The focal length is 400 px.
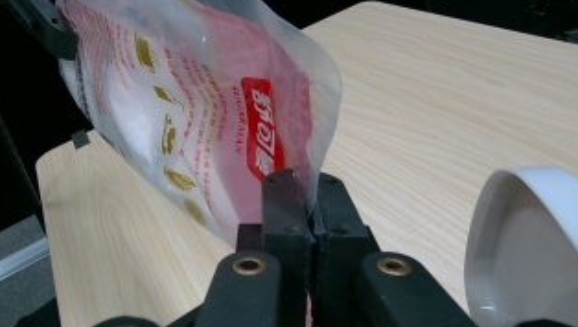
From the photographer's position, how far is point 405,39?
1.865 feet

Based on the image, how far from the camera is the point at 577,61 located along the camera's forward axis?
17.68 inches

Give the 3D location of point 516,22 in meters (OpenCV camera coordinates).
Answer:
(0.797, -0.495, 1.471)

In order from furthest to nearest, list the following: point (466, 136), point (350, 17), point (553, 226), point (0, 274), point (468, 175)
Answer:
point (0, 274)
point (350, 17)
point (466, 136)
point (468, 175)
point (553, 226)

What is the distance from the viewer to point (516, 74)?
0.452 metres

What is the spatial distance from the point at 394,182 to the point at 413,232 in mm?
58

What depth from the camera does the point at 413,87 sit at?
0.474m

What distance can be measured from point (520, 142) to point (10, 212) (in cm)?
141.6

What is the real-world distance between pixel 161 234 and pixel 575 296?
33.0cm

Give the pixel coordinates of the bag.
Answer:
(188, 114)

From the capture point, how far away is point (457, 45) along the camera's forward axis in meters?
0.527

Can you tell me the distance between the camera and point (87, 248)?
0.372m

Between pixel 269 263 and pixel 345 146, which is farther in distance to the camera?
pixel 345 146

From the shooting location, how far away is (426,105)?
0.440m

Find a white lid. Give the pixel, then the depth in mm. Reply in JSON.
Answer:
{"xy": [554, 252], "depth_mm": 107}

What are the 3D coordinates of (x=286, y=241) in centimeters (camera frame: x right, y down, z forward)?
(-0.1, 1.5, 7.8)

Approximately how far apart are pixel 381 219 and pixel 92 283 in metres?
0.254

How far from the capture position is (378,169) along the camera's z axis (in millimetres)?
378

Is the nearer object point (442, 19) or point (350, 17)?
point (442, 19)
